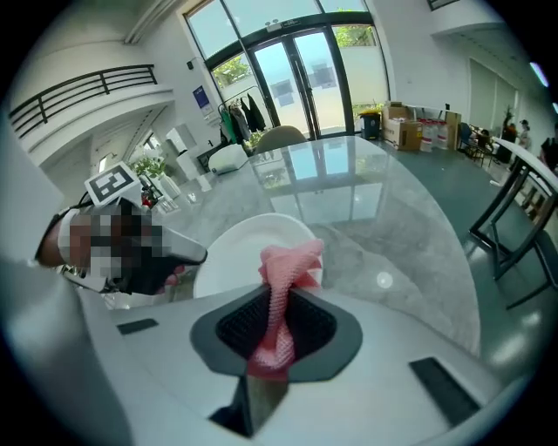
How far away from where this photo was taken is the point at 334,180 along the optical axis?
226mm

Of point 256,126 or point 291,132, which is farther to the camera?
point 256,126

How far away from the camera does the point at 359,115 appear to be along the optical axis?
2050 mm

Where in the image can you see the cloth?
(283, 280)

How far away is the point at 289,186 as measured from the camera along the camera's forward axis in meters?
0.257

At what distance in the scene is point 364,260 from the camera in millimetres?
117

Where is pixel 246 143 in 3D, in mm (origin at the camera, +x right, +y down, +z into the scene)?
(-829, -1866, 2892)

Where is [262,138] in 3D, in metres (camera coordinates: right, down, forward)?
(-0.101, -0.478, 0.693)

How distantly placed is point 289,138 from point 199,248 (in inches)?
26.28

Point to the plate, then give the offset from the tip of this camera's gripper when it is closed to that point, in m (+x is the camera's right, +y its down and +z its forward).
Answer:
(236, 253), offset (-0.055, -0.004, 0.071)

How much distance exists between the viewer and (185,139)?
8.203 feet

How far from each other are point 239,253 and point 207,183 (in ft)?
1.406

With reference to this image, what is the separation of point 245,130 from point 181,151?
5.903 ft

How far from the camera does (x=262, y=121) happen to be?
2.179 m

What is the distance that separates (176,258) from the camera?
0.412ft

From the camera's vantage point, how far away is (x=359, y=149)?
29.1cm

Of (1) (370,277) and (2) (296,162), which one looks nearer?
(1) (370,277)

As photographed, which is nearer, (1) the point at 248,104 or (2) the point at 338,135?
(1) the point at 248,104

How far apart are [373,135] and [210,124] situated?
353.9 cm
